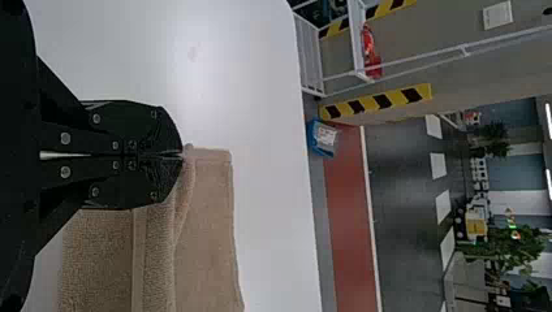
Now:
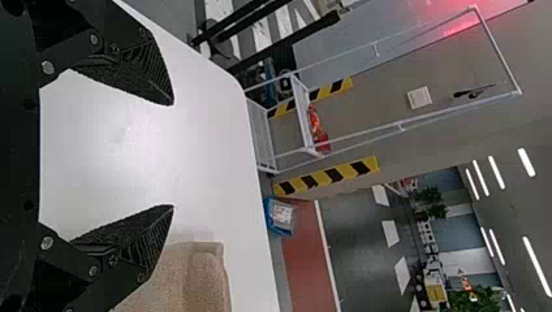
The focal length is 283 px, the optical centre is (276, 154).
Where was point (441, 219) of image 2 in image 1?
[501, 156]
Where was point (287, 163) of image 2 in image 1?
[335, 86]
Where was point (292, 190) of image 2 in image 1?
[338, 114]
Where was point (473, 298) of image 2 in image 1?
[515, 236]
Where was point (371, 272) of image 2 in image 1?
[410, 200]
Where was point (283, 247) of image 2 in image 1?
[324, 167]
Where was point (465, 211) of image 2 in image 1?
[531, 150]
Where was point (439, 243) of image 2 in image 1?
[491, 181]
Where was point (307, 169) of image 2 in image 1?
[355, 94]
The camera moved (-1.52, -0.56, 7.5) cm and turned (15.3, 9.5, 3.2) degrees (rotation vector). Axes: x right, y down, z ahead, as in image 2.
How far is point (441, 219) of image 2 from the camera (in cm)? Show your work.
Same point in image 1: (501, 156)
Lens distortion: small
With the camera's turn undone = (501, 156) rotated by (-15.3, -9.5, -3.2) degrees = (440, 219)
Parallax in x = 440 − 441 = -1 px, too small to triangulate
Depth by eye ≈ 1241.2 cm
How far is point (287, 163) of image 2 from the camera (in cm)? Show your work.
Same point in image 1: (335, 86)
Lens distortion: small
With the camera's turn undone = (335, 86) rotated by (-15.3, -9.5, -3.2) degrees = (284, 162)
Parallax in x = 284 − 287 = -3 px, too small to triangulate
Depth by eye ≈ 212.6 cm
